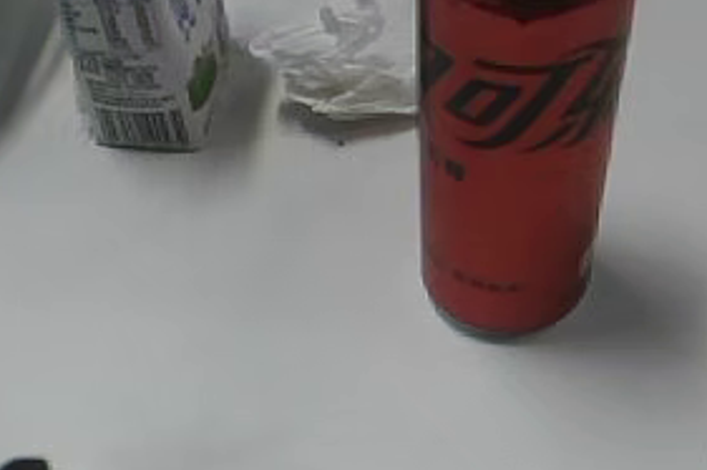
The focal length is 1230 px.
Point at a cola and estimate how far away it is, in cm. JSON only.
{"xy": [527, 89], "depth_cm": 31.3}
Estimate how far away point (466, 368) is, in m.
0.392
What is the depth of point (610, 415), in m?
0.380
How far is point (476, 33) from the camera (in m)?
0.303
